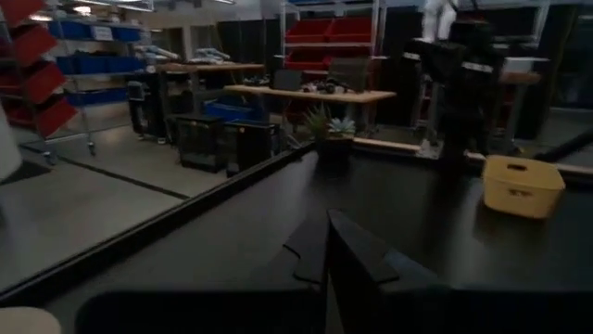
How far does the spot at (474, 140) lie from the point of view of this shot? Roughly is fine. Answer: I'd estimate 69 centimeters.
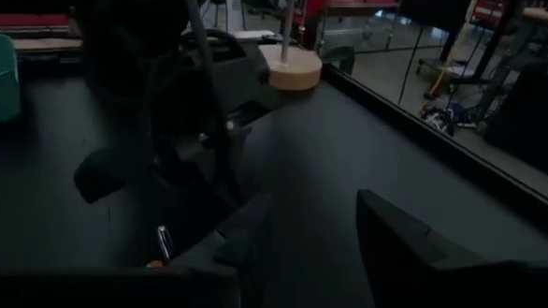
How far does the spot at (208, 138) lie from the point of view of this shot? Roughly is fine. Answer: I'd estimate 25 centimeters.
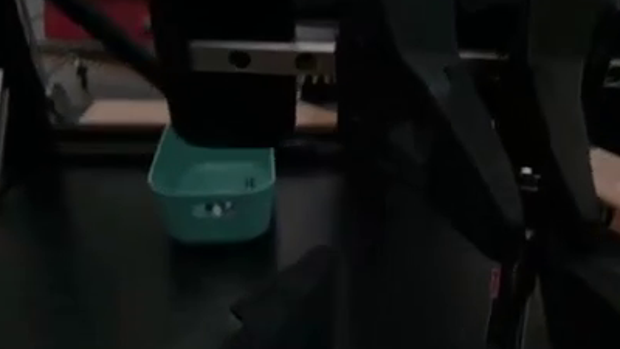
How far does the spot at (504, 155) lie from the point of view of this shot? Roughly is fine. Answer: I'd estimate 11 centimeters.
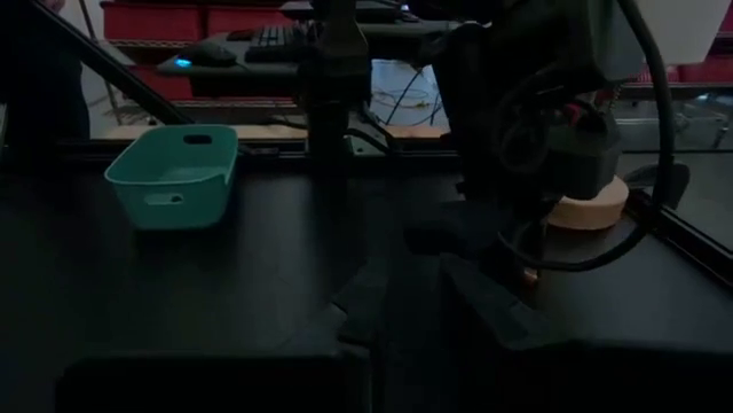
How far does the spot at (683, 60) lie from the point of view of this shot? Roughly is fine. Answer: I'd estimate 32 centimeters.
